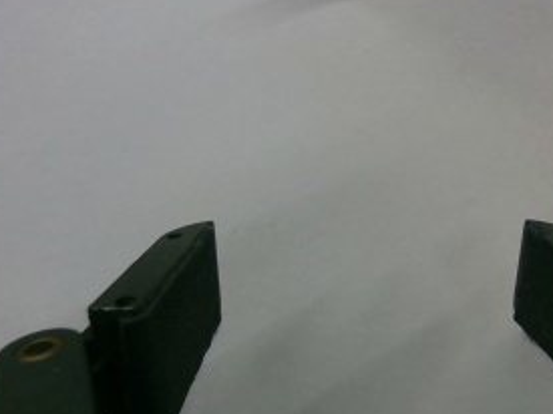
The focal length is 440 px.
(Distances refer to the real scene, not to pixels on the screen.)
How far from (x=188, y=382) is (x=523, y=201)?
0.398 feet

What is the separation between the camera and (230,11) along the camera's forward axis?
0.755ft

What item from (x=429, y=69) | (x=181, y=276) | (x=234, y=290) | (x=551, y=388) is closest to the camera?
(x=181, y=276)

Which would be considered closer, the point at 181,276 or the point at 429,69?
the point at 181,276

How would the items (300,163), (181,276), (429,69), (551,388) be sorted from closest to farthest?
(181,276) < (551,388) < (300,163) < (429,69)

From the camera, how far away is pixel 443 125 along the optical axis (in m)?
0.166

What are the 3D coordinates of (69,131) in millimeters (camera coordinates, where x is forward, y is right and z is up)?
(187, -82, 30)

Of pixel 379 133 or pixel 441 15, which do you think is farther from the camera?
pixel 441 15

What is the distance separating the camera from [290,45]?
207mm

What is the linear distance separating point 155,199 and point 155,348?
9.6 centimetres

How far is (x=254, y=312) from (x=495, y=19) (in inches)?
7.27

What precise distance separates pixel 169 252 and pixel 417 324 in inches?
2.93

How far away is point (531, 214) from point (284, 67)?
0.121 m

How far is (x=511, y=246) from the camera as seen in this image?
131 mm

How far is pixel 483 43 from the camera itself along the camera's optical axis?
0.637ft

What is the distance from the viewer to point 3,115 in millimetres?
198

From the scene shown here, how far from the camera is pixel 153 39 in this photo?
22.1 cm

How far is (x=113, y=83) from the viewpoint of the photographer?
0.668 feet

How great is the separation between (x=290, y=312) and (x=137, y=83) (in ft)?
0.425

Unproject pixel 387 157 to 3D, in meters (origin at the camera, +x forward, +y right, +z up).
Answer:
(0.159, 0.041, 0.018)

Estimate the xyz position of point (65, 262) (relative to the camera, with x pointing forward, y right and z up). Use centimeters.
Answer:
(14.9, -6.7, -1.8)

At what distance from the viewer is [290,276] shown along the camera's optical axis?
0.135 m

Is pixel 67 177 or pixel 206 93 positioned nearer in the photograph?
pixel 67 177
